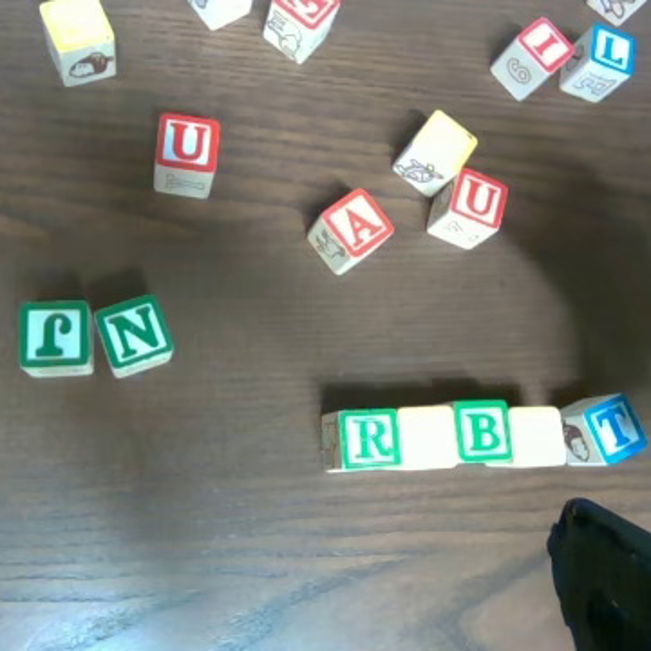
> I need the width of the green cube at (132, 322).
3 centimeters
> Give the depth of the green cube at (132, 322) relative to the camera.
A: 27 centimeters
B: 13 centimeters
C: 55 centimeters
A
